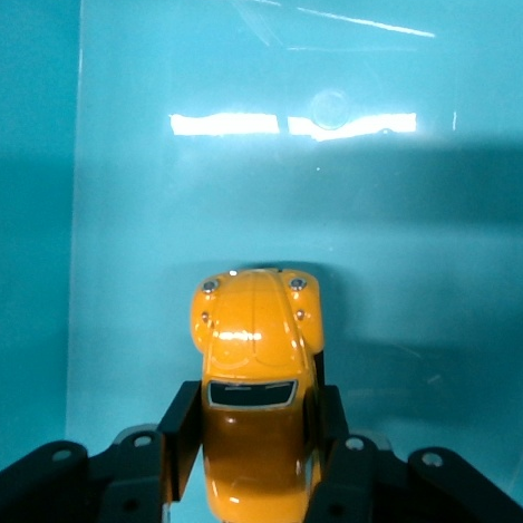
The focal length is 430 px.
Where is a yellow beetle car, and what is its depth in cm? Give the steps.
Location: (257, 321)
Opposite edges: (202, 395), (317, 395)
Size in the image = 317 - 202 = 115 px
Actual size ~ 3.8 cm
Distance from the camera = focal length * actual size / size in the image = 430 * 3.8 / 115 = 14.2 cm
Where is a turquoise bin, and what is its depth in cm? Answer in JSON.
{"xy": [423, 148], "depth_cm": 16.3}
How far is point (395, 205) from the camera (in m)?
0.17
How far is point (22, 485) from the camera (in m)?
0.10
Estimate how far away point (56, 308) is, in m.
0.20
